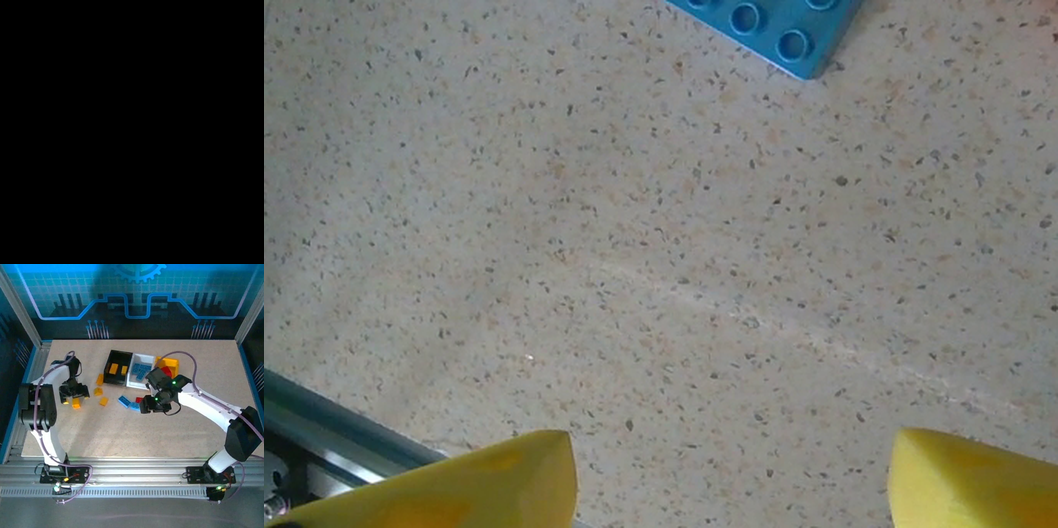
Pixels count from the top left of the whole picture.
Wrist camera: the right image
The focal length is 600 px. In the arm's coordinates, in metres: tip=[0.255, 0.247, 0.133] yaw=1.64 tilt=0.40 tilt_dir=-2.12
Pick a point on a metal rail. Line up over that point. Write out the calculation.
Metal rail: pixel (319, 438)
Spot straight below the gripper: (845, 259)
Offset right in the picture: about -0.284 m
Offset up in the picture: about -0.127 m
Picture right, in the arm's axes = (cos(yaw), sin(yaw)) = (cos(1.64), sin(1.64)) = (-0.069, 0.998)
Picture up, in the arm's axes = (-sin(yaw), cos(yaw)) = (-0.998, -0.069)
Move = offset right * picture right + offset up * picture up = -0.284 * (-0.069, 0.998) + (-0.127) * (-0.998, -0.069) = (0.146, -0.275) m
New position = tip + move = (0.255, 0.247) + (0.146, -0.275) = (0.401, -0.028) m
Length of the move = sqrt(0.146^2 + (-0.275)^2) = 0.311 m
Already lined up (within 0.02 m)? 0.311 >= 0.02, so no
